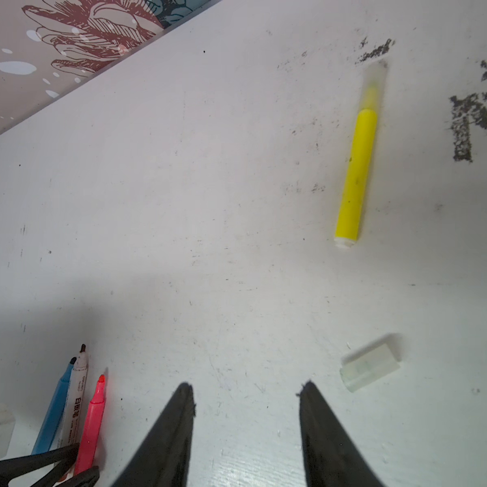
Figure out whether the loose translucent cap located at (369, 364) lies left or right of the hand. Right.
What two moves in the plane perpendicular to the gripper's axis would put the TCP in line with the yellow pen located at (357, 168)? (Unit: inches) Right 3.2 inches / up 1.7 inches.
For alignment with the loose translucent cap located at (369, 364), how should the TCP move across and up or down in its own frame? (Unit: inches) Right 3.2 inches / down 2.4 inches.
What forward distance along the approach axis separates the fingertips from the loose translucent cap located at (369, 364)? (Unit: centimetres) 6.5 centimetres.
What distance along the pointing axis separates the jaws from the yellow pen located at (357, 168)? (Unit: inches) 5.6 inches.
